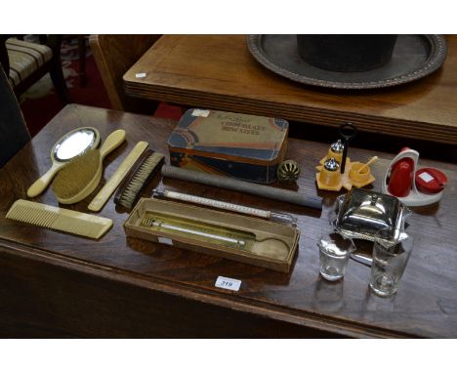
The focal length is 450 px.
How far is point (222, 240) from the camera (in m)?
0.827
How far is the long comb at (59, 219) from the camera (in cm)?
86.4
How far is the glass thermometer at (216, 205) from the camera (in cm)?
87.6
